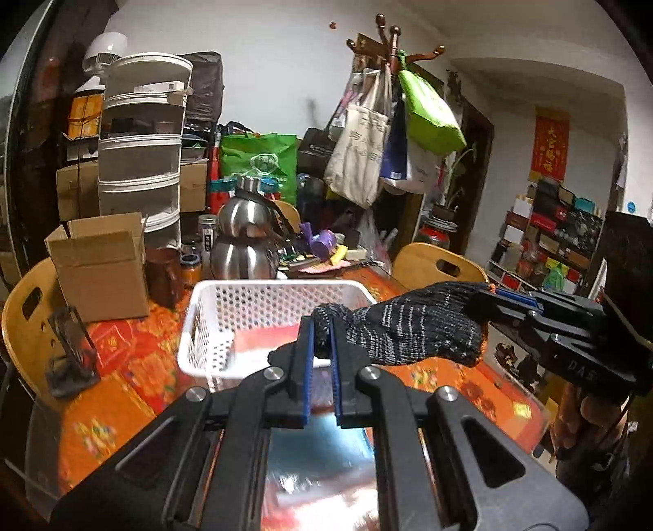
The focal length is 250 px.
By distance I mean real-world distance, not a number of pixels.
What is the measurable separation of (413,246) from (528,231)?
2281mm

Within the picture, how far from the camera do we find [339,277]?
768 mm

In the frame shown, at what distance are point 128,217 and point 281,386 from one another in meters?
0.567

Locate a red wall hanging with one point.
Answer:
[552, 142]

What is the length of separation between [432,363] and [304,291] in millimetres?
314

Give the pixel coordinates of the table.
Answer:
(102,412)

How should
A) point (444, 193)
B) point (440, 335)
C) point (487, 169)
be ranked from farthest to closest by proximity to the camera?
point (487, 169) → point (444, 193) → point (440, 335)

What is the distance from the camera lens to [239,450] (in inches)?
1.90

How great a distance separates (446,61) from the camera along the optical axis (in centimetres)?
167.4

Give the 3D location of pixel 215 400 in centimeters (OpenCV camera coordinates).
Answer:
(-3.5, 4.8, 6.9)

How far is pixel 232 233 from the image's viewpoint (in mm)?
514

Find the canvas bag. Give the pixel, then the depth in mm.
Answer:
(358, 150), 913 mm

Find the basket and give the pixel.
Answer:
[216,323]

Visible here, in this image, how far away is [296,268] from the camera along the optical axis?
70.6 centimetres

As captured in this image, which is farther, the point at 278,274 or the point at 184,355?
the point at 278,274

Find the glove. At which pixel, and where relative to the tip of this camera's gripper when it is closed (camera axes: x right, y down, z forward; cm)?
(412, 331), offset (5.9, 1.3, 1.8)

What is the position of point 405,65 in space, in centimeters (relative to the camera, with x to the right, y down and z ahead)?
(37.5, -84.3, 81.0)

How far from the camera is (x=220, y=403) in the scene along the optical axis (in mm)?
68

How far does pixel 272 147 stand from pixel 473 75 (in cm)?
260.6

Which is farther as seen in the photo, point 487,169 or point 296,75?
point 487,169

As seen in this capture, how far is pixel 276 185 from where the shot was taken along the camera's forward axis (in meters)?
1.150

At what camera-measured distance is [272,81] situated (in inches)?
48.52
